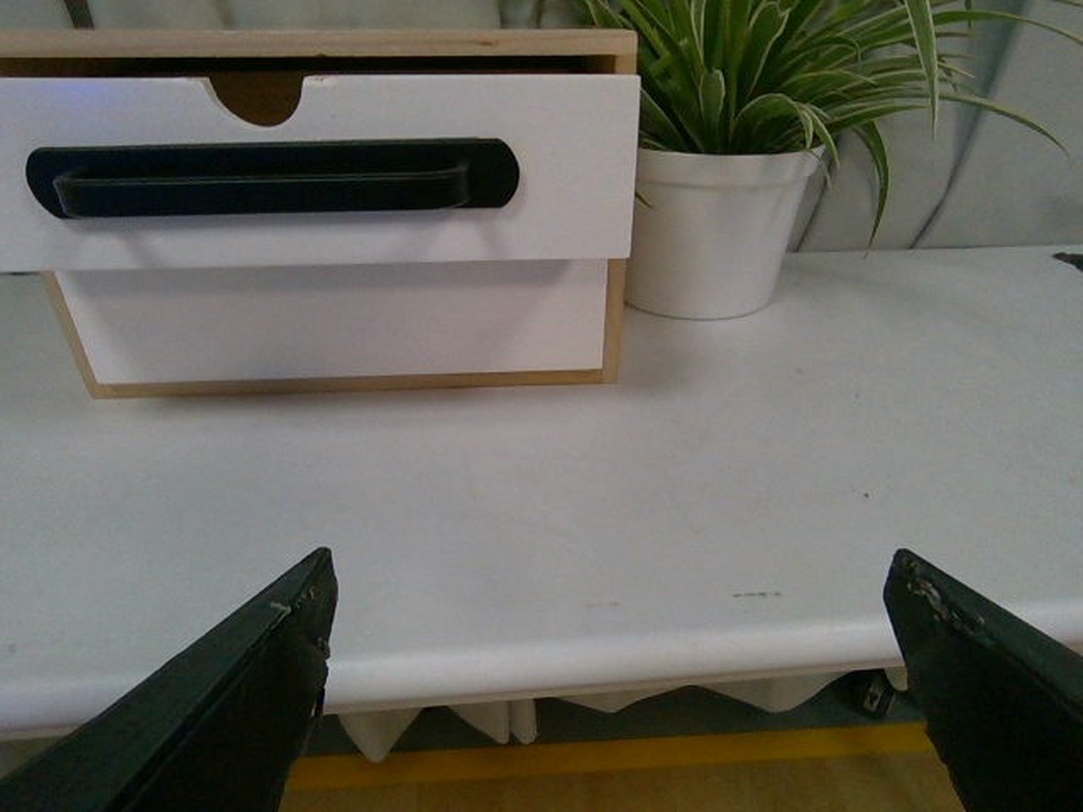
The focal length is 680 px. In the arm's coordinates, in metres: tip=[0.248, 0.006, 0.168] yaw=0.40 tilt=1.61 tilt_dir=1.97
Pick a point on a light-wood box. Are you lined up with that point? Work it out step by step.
Light-wood box: pixel (175, 88)
Where the gripper would land if it went straight down: below the image
Gap right in the image ≈ -0.165 m
Gap up in the image ≈ 0.238 m
Image right, in the arm's axes = (cos(yaw), sin(yaw)) = (cos(0.40), sin(0.40)) = (0.921, 0.389)
Image up, in the arm's axes = (-sin(yaw), cos(yaw)) = (-0.389, 0.921)
Move = gap right · image right + gap up · image up = -0.165 · (0.921, 0.389) + 0.238 · (-0.389, 0.921) = (-0.245, 0.155) m
New position = tip + move = (0.248, 0.006) + (-0.245, 0.155) = (0.003, 0.161) m
Distance to move = √((-0.245)² + 0.155²) = 0.290 m
Lined up (within 0.02 m)? 0.290 ≥ 0.02, so no
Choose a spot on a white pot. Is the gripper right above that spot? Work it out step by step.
White pot: pixel (716, 215)
Where the gripper would land if it went straight down: below the image
Gap right in the image ≈ 0.117 m
Gap up in the image ≈ 0.426 m
Image right, in the arm's axes = (cos(yaw), sin(yaw)) = (cos(0.40), sin(0.40)) = (0.921, 0.389)
Image up, in the arm's axes = (-sin(yaw), cos(yaw)) = (-0.389, 0.921)
Move = gap right · image right + gap up · image up = 0.117 · (0.921, 0.389) + 0.426 · (-0.389, 0.921) = (-0.058, 0.438) m
New position = tip + move = (0.248, 0.006) + (-0.058, 0.438) = (0.190, 0.444) m
Distance to move = √((-0.058)² + 0.438²) = 0.442 m
Lined up (within 0.02 m)? 0.442 ≥ 0.02, so no
